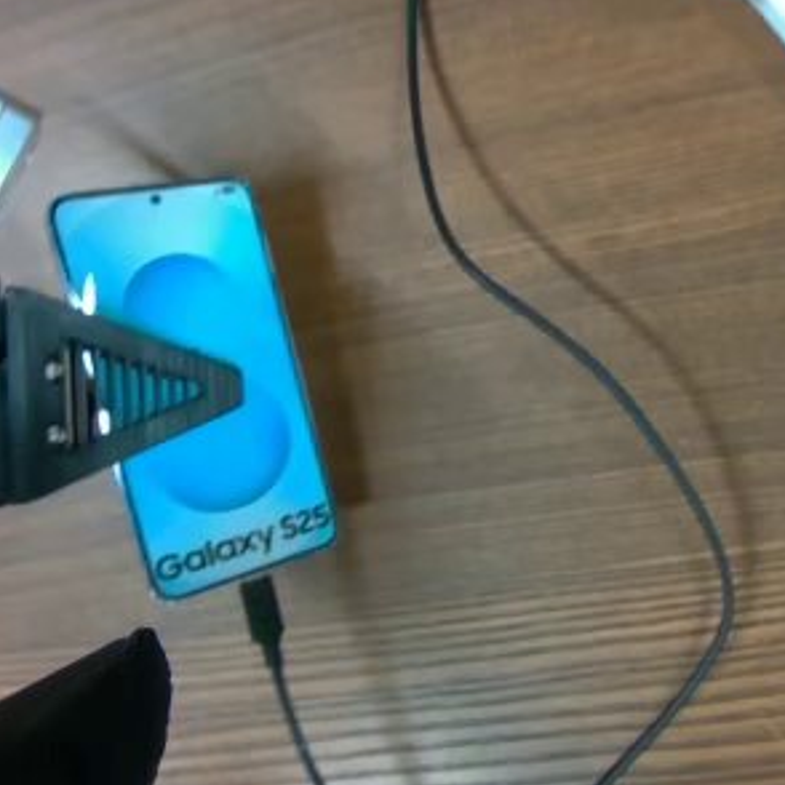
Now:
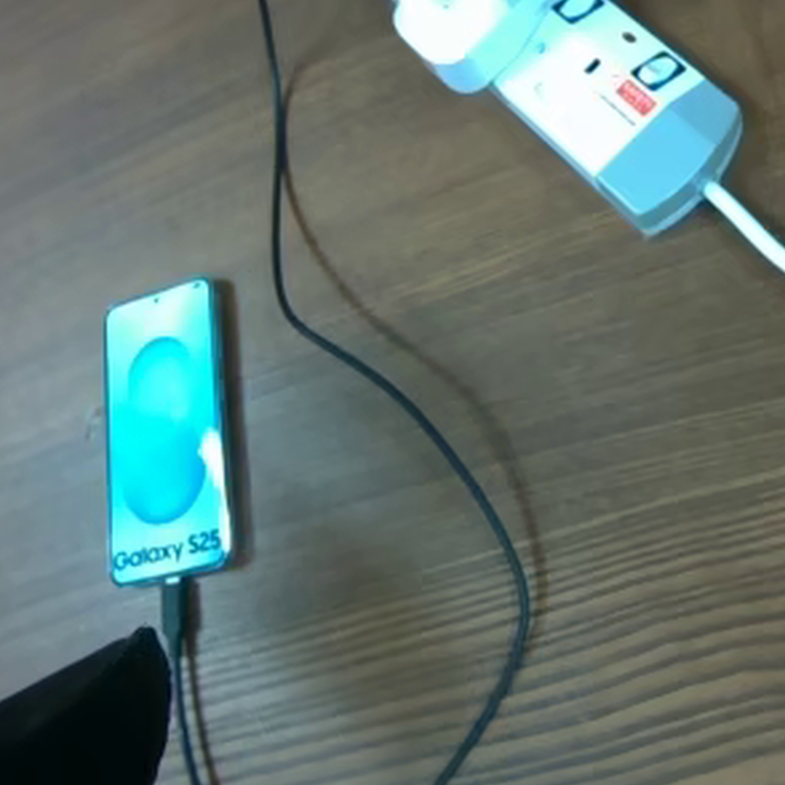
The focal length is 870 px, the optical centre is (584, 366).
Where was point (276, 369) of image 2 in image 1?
[416, 307]
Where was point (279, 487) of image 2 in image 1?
[430, 447]
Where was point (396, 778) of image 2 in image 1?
[561, 770]
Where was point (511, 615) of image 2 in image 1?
[704, 625]
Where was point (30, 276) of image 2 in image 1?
[67, 125]
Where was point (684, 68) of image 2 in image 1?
out of view
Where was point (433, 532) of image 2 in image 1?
[624, 524]
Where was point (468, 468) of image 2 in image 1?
[669, 458]
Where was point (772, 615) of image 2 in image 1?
out of view
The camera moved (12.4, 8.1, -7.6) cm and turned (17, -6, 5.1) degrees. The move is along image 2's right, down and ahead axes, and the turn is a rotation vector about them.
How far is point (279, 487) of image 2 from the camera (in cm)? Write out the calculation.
Same point in image 1: (430, 447)
Lens distortion: small
Corrected for the turn = (430, 447) rotated by (-17, 6, -5.1) degrees = (535, 731)
Parallax in x = 535 − 279 = 256 px
Pixels from centre = 535 − 584 = -49 px
Depth = (focal length × move right − pixels from centre × move ahead) ÷ parallax = (870 × 12.4 − (-49) × (-7.6)) ÷ 256 = (10788 − 372.4) ÷ 256 = 10415.6 ÷ 256 = 40.7 cm
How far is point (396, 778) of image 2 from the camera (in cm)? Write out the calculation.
Same point in image 1: (561, 770)
Lens distortion: small
Corrected for the turn = (561, 770) rotated by (-17, 6, -5.1) degrees = (715, 1146)
Parallax in y = 1146 − 778 = 368 px
Pixels from centre = 1146 − 366 = 780 px
Depth = (focal length × move down − pixels from centre × move ahead) ÷ parallax = (870 × 8.1 − 780 × (-7.6)) ÷ 368 = (7047 − (-5928)) ÷ 368 = 12975 ÷ 368 = 35.3 cm
